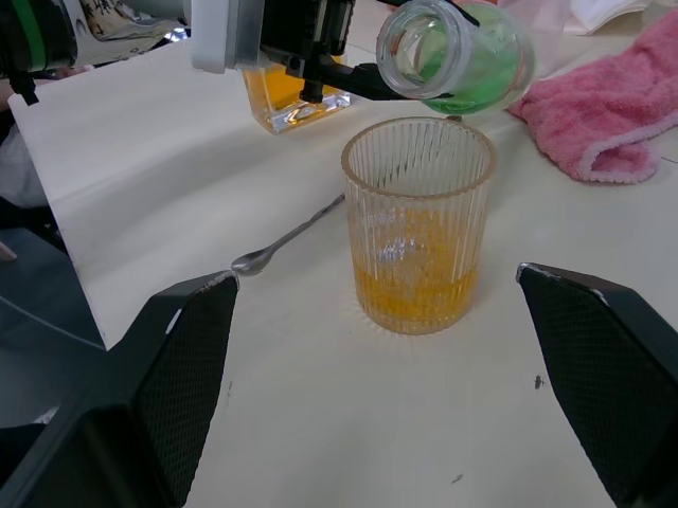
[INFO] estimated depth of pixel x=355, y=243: 8.3 in
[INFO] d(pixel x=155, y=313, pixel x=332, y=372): 6.2 in
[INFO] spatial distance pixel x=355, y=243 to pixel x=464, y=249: 2.1 in
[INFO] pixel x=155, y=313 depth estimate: 2.8 in
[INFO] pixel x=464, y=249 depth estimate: 7.5 in
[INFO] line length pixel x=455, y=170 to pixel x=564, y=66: 13.0 in
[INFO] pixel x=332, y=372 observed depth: 8.5 in
